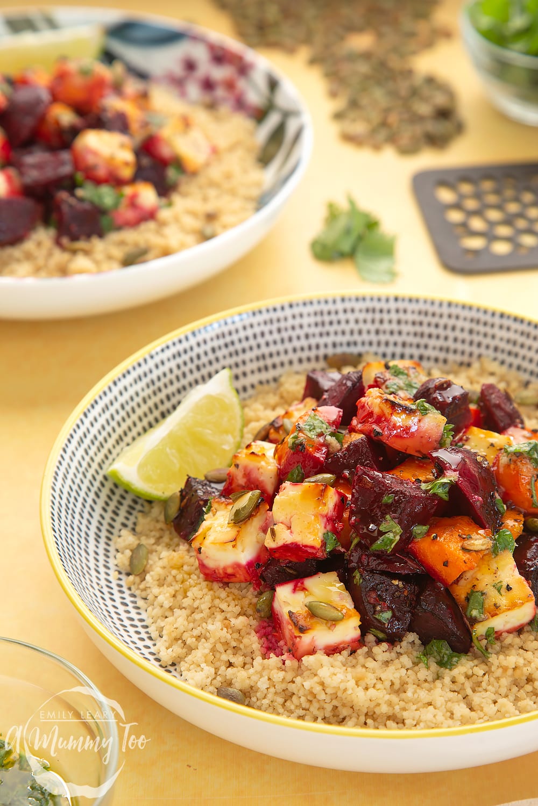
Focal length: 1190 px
How wide does the hand have to open to take the halloumi cube at pixel (x=232, y=543)? Give it in millimeters.
Answer:
Approximately 23 mm
How wide is the dark red beetroot piece at pixel (x=395, y=507) from the gripper's point of view? Give it in millimeters.
Answer:
Approximately 28 mm
How wide does the hand have to open to take the lime wedge at pixel (x=184, y=441)? Give it in millimeters.
Answer:
Approximately 23 mm
Let me know the length of the lime wedge at pixel (x=184, y=441). Give it in millimeters.
Answer:
Approximately 50 mm
